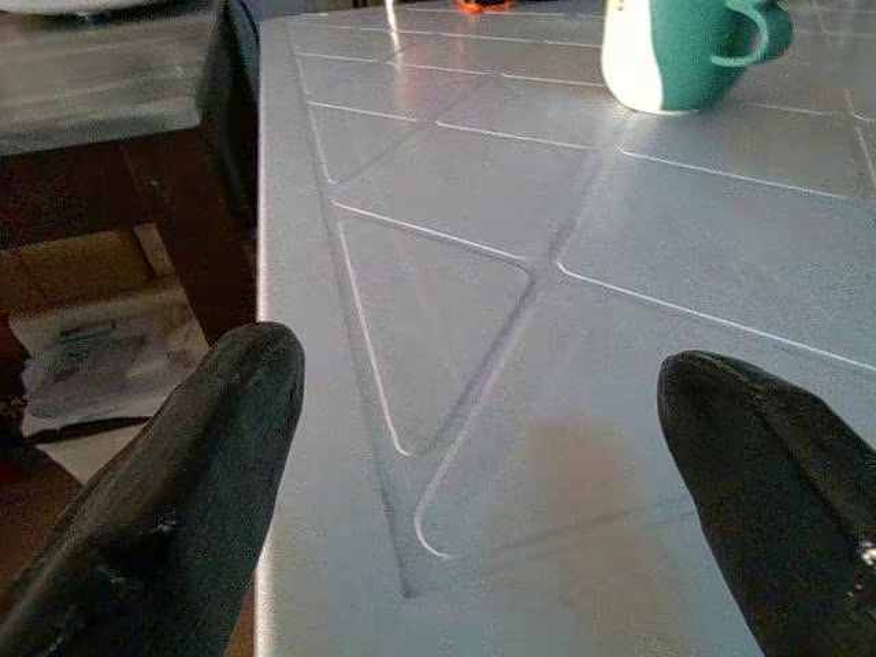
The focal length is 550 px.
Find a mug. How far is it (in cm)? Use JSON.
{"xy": [674, 54], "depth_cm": 27.8}
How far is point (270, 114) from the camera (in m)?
0.315
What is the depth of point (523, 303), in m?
0.172
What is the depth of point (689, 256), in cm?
18.8
